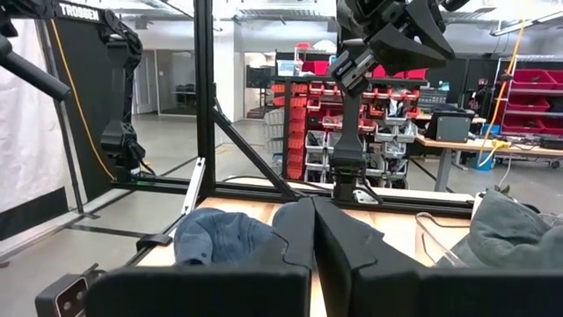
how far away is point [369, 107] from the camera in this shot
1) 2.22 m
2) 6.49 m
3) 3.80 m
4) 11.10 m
1
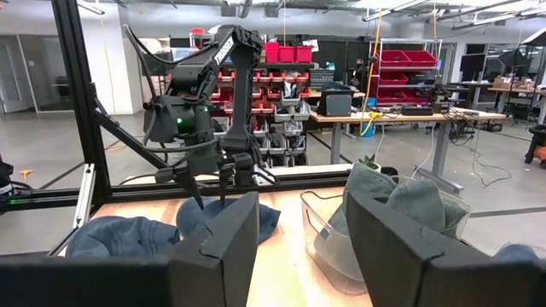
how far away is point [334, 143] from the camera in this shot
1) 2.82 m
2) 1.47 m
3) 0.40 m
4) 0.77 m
1
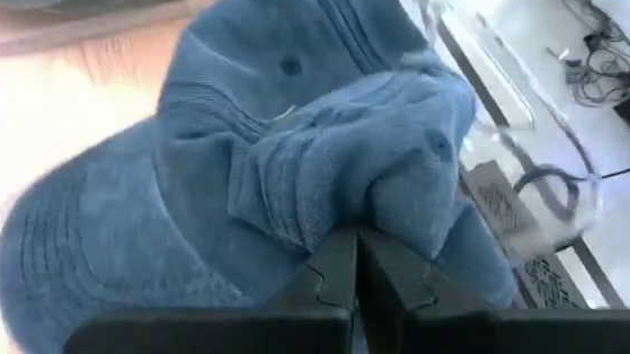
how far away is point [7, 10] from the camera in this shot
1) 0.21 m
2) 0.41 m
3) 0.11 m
1
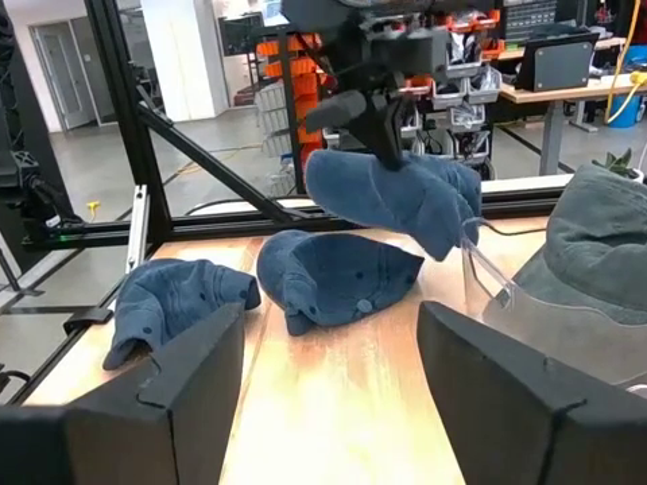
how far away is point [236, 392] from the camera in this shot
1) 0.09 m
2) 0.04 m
1
